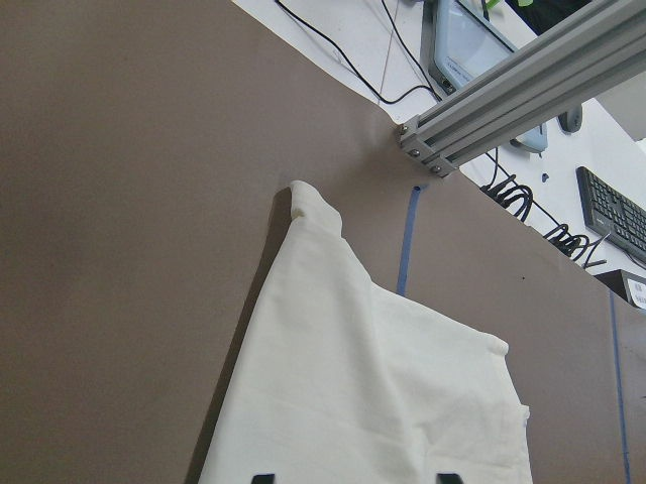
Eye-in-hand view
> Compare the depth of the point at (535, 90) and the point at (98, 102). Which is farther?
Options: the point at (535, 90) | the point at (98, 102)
the point at (535, 90)
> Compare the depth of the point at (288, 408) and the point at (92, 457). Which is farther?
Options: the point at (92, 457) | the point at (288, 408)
the point at (288, 408)
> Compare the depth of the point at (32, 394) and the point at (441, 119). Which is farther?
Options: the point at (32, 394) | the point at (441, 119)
the point at (441, 119)
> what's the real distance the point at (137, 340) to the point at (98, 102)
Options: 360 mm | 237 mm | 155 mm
155 mm
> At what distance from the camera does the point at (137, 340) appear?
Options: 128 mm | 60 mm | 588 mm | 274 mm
274 mm
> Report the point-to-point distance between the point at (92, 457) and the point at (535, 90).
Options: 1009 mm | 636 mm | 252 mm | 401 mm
401 mm
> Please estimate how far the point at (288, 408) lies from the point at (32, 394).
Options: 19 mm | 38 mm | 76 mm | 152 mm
152 mm
